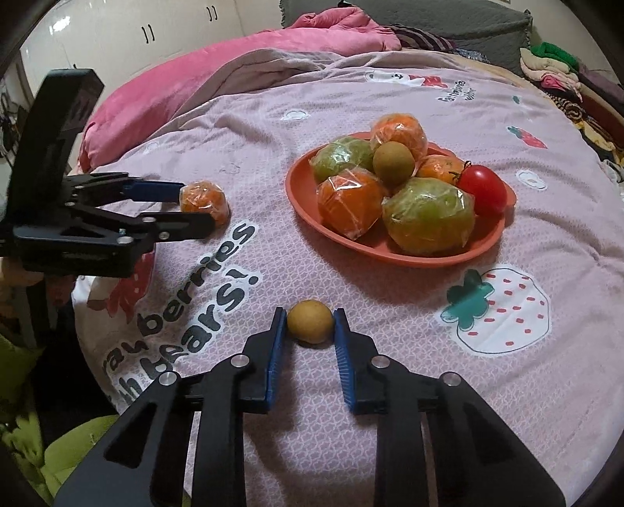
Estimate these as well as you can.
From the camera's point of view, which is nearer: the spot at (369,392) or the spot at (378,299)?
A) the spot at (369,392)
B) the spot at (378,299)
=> A
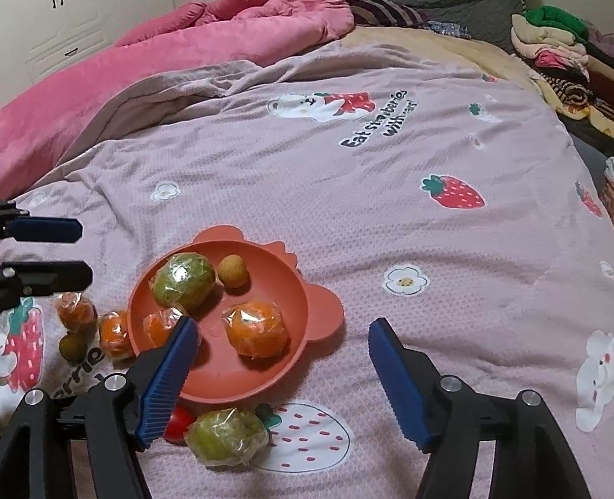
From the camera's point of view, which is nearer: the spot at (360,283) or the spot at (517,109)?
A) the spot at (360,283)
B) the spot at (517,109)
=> A
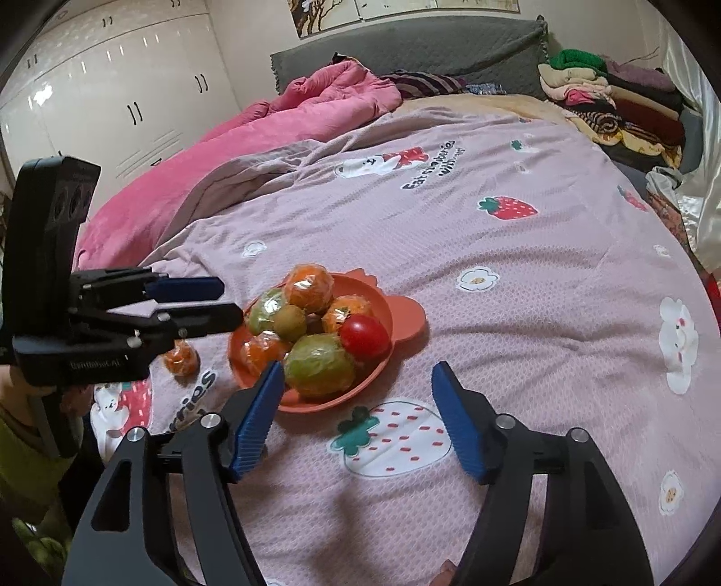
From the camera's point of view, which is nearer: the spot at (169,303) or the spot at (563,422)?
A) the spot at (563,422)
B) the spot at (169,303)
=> A
